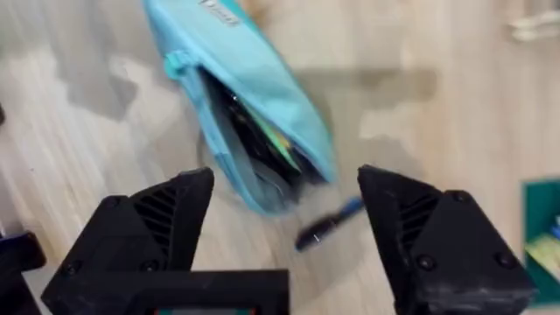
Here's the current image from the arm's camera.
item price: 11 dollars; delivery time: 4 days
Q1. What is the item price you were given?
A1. 11 dollars

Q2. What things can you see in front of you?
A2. A light blue pouch, a dark and blue pen-like object, part of a green container, and my black gripper fingers.

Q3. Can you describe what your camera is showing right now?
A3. I'm looking down at a pale, wood-look surface, with the two black fingers of my gripper at the bottom of the view. An open light blue pouch with dark items inside lies ahead, and a dark pen-like object with a blue part is next to it. A green container is partly in view at the right edge.

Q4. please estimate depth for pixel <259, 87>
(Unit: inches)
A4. 9.7 inches

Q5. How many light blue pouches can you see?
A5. I can see one light blue pouch.

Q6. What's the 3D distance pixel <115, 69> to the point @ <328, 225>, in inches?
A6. 11.0 inches

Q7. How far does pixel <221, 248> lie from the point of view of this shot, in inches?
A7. 14.9 inches

